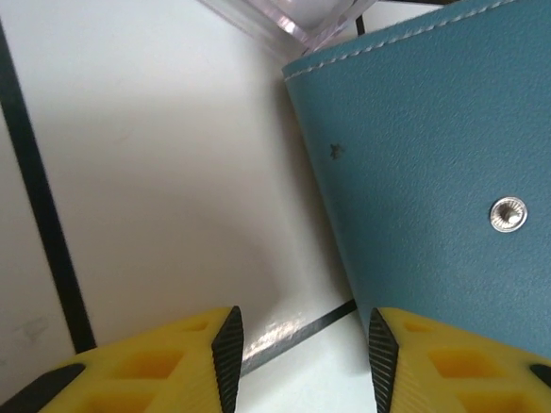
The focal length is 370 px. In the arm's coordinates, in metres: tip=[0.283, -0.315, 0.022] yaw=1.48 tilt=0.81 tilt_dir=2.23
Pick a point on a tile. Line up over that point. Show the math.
Tile: pixel (185, 191)
Where the gripper would land: (276, 312)
Gap right in the picture: about -0.027 m
Gap up in the picture: about 0.034 m
Picture right, in the arm's axes = (cos(yaw), sin(yaw)) = (cos(1.48), sin(1.48)) = (0.091, 0.996)
Picture up, in the arm's axes = (-sin(yaw), cos(yaw)) = (-0.996, 0.091)
Move = gap right * picture right + gap up * picture up = -0.027 * (0.091, 0.996) + 0.034 * (-0.996, 0.091) = (-0.036, -0.024) m
New position = tip + move = (0.283, -0.315) + (-0.036, -0.024) = (0.247, -0.339) m
Length of the move = sqrt((-0.036)^2 + (-0.024)^2) = 0.043 m
Already lined up (within 0.02 m)? 0.043 >= 0.02, so no
